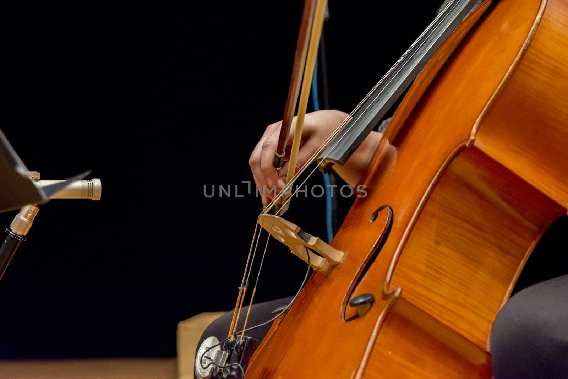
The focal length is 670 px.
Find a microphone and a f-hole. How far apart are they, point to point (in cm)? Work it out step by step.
Microphone: pixel (75, 189), depth ≈ 78.5 cm
F-hole: pixel (369, 257), depth ≈ 74.8 cm
Offset across the image ≈ 35.0 cm
Depth offset = 78.5 − 74.8 = 3.7 cm
Straight-line distance = √(offset across the image² + depth offset²) = √(35.0² + 3.7²) = 35.2 cm
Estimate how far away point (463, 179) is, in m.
0.755
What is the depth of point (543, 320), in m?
0.665
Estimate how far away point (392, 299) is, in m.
0.675
